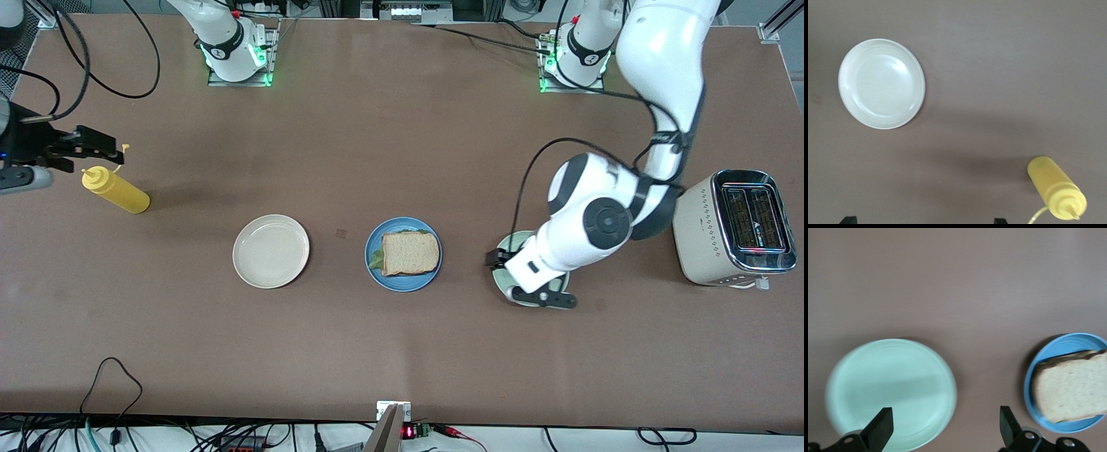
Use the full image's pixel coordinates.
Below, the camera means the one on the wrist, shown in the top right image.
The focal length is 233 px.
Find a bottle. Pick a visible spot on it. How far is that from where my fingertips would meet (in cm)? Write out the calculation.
Where the fingertips would meet: pixel (927, 223), depth: about 16.4 cm
Bottle: pixel (1055, 188), depth: about 40.4 cm
Ahead = object depth - fingertip depth = 40.4 - 16.4 = 24.0 cm
Right of the fingertips: about 20.8 cm
Down from the fingertips: about 2.7 cm
Straight-line distance = sqrt(ahead^2 + right^2 + down^2) = sqrt(24.0^2 + 20.8^2 + 2.7^2) = 31.9 cm
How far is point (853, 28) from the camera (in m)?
0.517
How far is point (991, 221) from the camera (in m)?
0.606
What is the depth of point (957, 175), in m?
0.582
